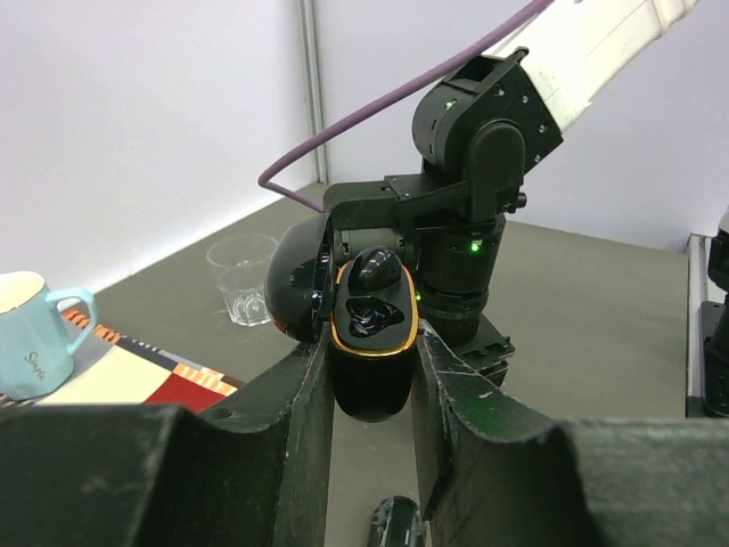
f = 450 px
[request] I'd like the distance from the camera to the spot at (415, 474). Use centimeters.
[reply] ~36.6 cm
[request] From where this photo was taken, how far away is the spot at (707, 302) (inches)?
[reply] ~21.2 in
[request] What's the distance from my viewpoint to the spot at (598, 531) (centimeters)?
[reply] ~2.8 cm
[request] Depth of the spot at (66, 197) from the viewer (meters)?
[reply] ~0.591 m
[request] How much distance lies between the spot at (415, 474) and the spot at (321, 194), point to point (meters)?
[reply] ~0.654 m
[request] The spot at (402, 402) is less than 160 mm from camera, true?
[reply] yes
